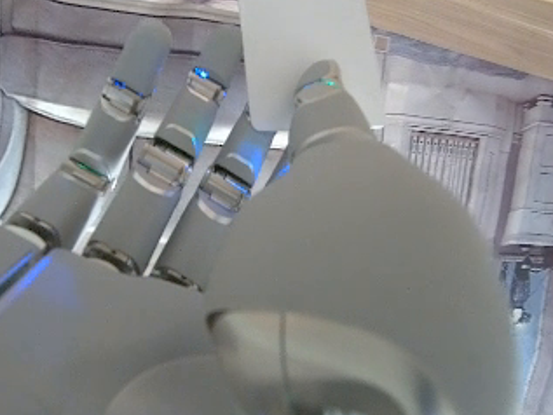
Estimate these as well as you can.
depth of the surface at column 84, row 54 = 52.3 cm.
nearer the camera, the surface at column 538, row 44 or the surface at column 478, row 107 = The surface at column 538, row 44.
the surface at column 32, row 175 vs the surface at column 414, row 51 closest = The surface at column 32, row 175.
the surface at column 480, row 86 or the surface at column 67, row 4 in front = The surface at column 67, row 4.
